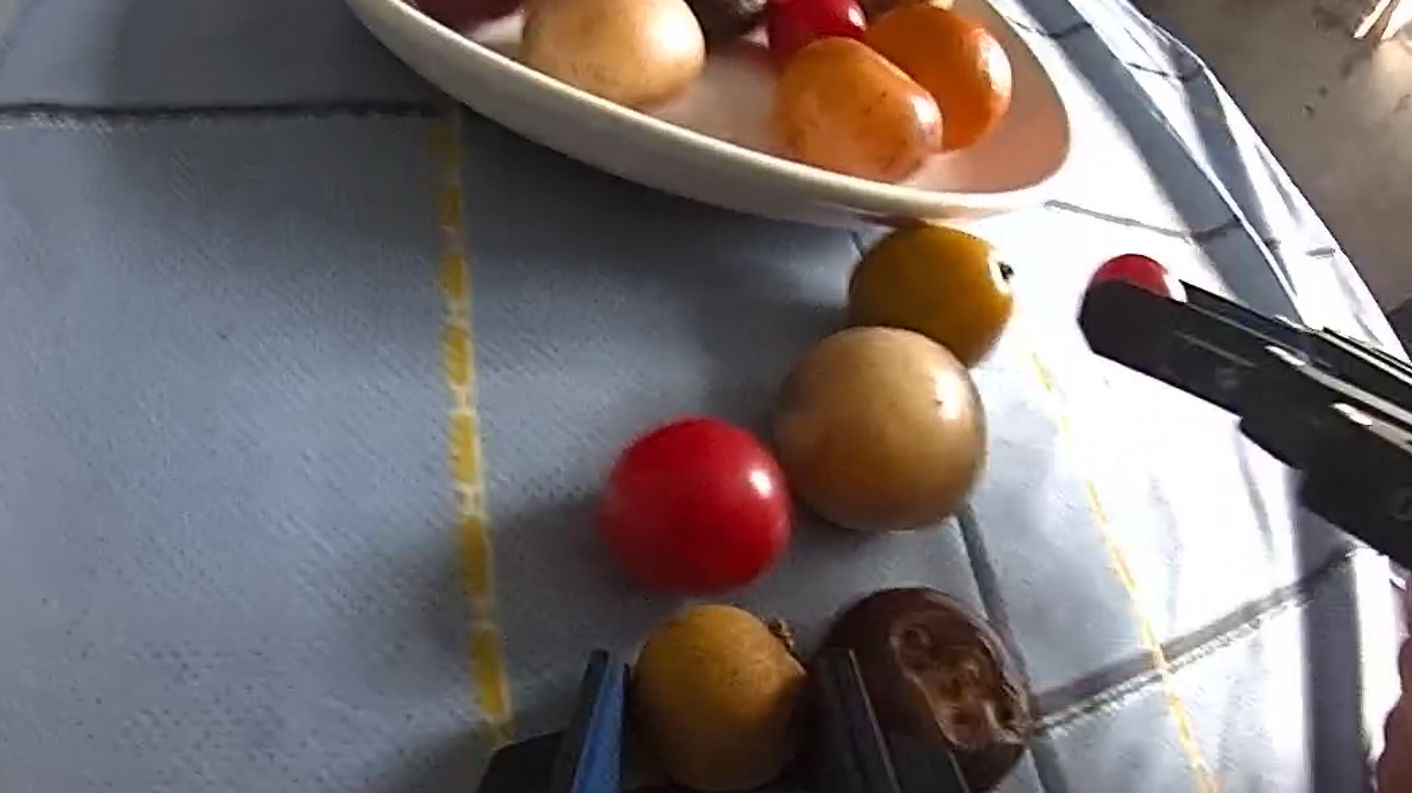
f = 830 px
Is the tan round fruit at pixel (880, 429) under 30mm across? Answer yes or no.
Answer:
no
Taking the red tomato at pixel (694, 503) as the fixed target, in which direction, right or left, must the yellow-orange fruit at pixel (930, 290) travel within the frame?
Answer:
left
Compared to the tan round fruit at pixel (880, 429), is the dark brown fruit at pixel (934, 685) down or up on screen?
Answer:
down
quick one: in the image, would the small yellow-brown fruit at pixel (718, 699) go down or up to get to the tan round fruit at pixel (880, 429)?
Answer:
up
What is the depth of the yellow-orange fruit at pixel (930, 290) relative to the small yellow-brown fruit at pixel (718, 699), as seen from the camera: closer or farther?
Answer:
farther
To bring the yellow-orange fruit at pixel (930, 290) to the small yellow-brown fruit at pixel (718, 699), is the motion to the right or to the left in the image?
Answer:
left
